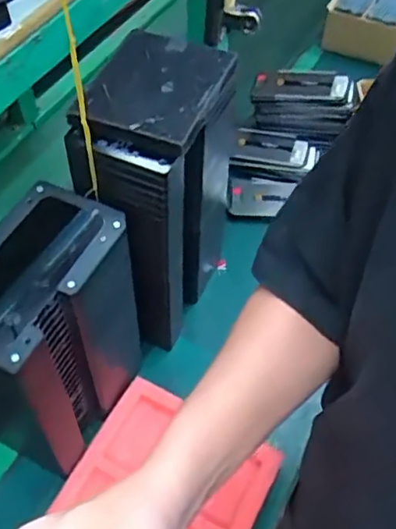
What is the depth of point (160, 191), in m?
0.654
